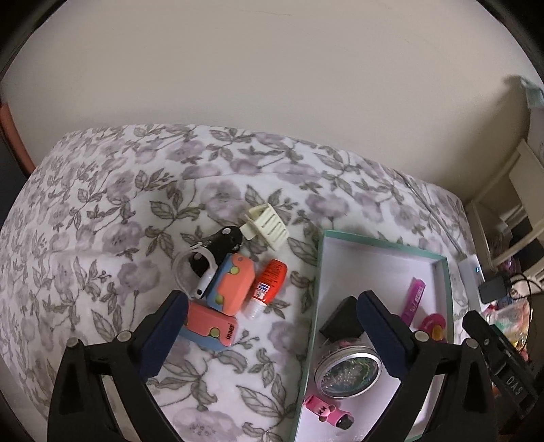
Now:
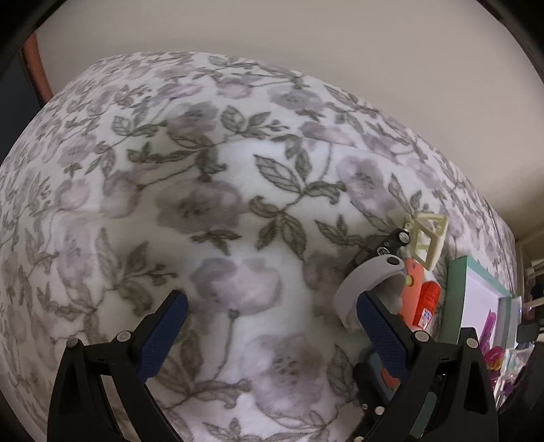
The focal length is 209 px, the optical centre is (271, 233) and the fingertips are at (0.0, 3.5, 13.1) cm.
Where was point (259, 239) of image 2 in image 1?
[148, 249]
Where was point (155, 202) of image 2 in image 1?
[101, 239]
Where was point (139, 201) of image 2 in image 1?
[94, 240]
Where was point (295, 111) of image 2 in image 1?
[181, 161]
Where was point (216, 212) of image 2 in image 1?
[128, 239]
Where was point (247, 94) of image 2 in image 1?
[152, 157]
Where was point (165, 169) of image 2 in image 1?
[106, 220]
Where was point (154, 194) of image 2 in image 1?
[101, 235]
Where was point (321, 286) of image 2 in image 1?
[184, 272]
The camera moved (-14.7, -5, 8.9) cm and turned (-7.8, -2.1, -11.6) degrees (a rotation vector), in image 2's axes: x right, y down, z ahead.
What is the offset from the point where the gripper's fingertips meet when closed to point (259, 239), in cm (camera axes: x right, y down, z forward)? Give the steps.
Same point in image 1: (148, 249)
Lens distortion: too large to triangulate
Depth ≈ 16.5 cm
Right of the camera = (x - centre x) * depth / focal length = (259 - 271) * 16.5 / 209 = -0.9 cm
Down from the camera = (y - centre y) * depth / focal length = (239 - 233) * 16.5 / 209 = 0.5 cm
From the fingertips = (right, down, depth) - fingertips = (-0.9, 0.5, 16.5) - (0.0, 3.5, 13.1) = (-0.9, -3.0, 3.4) cm
Between the fingers? no
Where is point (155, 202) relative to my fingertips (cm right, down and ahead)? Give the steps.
Same point in image 1: (101, 239)
Lens distortion: too large to triangulate
Depth ≈ 16.2 cm
Right of the camera ≈ -10.1 cm
Down from the camera ≈ -2.8 cm
From the fingertips = (right, down, depth) - fingertips = (-10.1, -2.8, 16.2) - (0.0, 3.5, 13.1) = (-10.1, -6.3, 3.1) cm
Between the fingers? no
